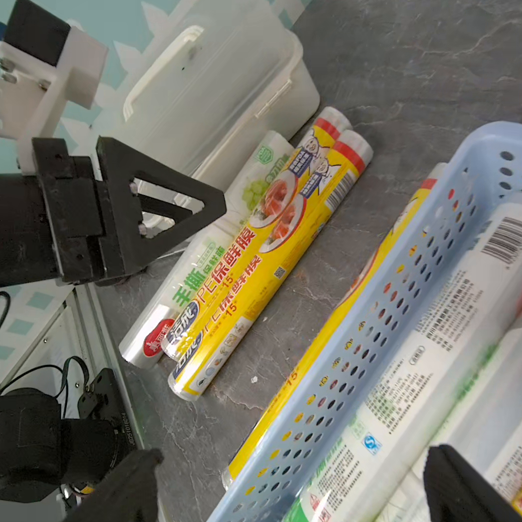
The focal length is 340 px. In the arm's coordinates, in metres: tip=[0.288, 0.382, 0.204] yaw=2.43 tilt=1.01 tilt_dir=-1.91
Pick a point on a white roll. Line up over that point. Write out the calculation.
White roll: at (440, 357)
Where the gripper would land: (409, 466)
Error right in the image ≈ 0.029 m
Error up in the image ≈ 0.061 m
Image right, in the arm's axes = (cos(yaw), sin(yaw)) = (cos(2.43), sin(2.43)) = (-0.757, 0.653)
Image up, in the arm's axes = (-sin(yaw), cos(yaw)) = (-0.653, -0.757)
Move = error right * image right + error up * image up = 0.029 * (-0.757, 0.653) + 0.061 * (-0.653, -0.757) = (-0.062, -0.027) m
Target = tip + move = (0.288, 0.382) + (-0.062, -0.027) = (0.226, 0.355) m
Length of the move = sqrt((-0.062)^2 + (-0.027)^2) = 0.068 m
Lined up to begin with (within 0.02 m)? 0.068 >= 0.02, so no
